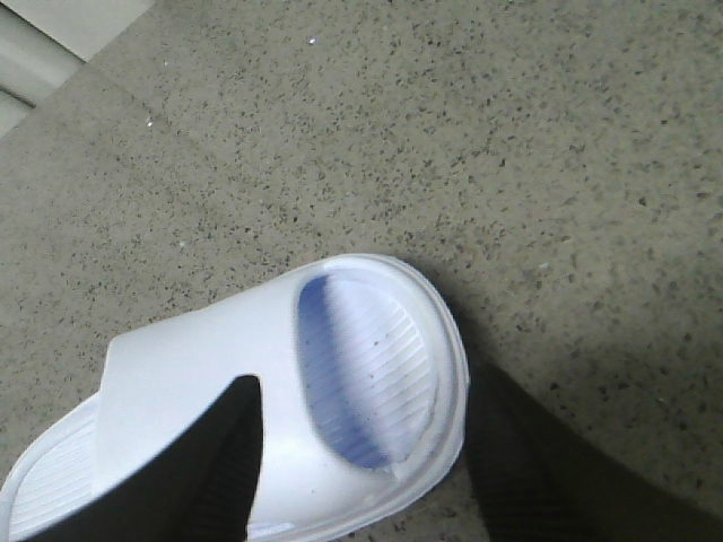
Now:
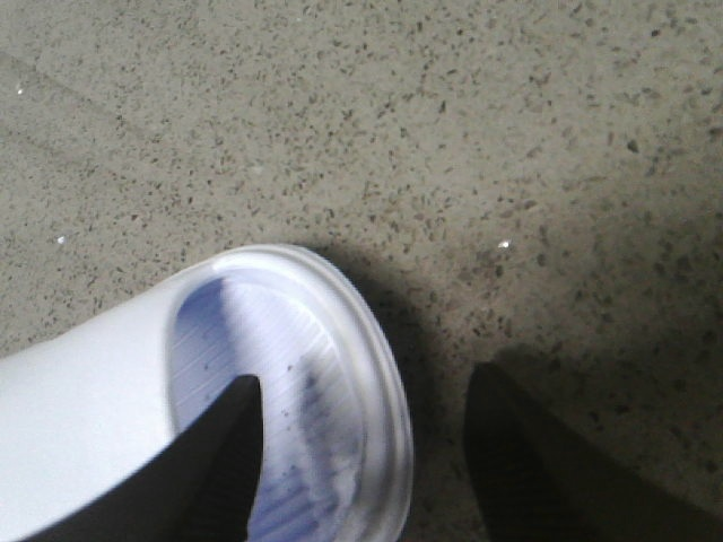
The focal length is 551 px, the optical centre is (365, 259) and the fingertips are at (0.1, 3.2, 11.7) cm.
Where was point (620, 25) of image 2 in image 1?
[639, 114]
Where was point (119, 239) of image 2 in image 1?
[233, 246]
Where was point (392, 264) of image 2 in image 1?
[456, 276]
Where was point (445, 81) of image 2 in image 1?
[506, 144]
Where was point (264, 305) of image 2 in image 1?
[360, 296]
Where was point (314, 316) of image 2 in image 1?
[400, 304]
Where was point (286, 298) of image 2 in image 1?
[378, 291]
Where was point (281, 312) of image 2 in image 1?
[373, 301]
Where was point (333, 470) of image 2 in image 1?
[408, 413]
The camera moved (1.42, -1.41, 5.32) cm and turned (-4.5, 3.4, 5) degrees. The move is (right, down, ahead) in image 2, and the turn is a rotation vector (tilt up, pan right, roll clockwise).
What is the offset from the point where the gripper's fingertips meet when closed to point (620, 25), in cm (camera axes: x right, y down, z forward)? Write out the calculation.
In image 1: (639, 114)
Lens distortion: small
With the camera's turn undone = (639, 114) rotated by (4.5, -3.4, -5) degrees = (590, 49)
Shift in x = 590 - 620 = -30 px
Pixels from centre = 590 - 365 = 225 px
Depth = (focal length * move right - pixels from centre * move ahead) / shift = (551 * 1.42 - 225 * 5.32) / (-30) = (782.42 - 1197) / (-30) = -414.58 / (-30) = 13.8 cm
Right of the camera = (x - centre x) * depth / focal length = (620 - 365) * 13.8 / 551 = 6.4 cm
Down from the camera = (y - centre y) * depth / focal length = (25 - 259) * 13.8 / 551 = -5.9 cm
Offset = (right, down, depth) - fingertips = (6.4, -5.9, 13.8) - (0.1, 3.2, 11.7) = (6.3, -9.1, 2.1) cm
Would closing now pinch that exact spot? no
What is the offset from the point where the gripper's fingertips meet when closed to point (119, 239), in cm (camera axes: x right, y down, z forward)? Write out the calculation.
In image 1: (233, 246)
Lens distortion: small
With the camera's turn undone = (233, 246) rotated by (4.5, -3.4, -5) degrees = (195, 215)
Shift in x = 195 - 119 = 76 px
Pixels from centre = 195 - 365 = -170 px
Depth = (focal length * move right - pixels from centre * move ahead) / shift = (551 * 1.42 - (-170) * 5.32) / 76 = (782.42 - (-904.4)) / 76 = 1686.82 / 76 = 22.2 cm
Right of the camera = (x - centre x) * depth / focal length = (119 - 365) * 22.2 / 551 = -9.9 cm
Down from the camera = (y - centre y) * depth / focal length = (239 - 259) * 22.2 / 551 = -0.8 cm
Offset = (right, down, depth) - fingertips = (-9.9, -0.8, 22.2) - (0.1, 3.2, 11.7) = (-10.0, -4.0, 10.5) cm
Would closing now pinch that exact spot? no
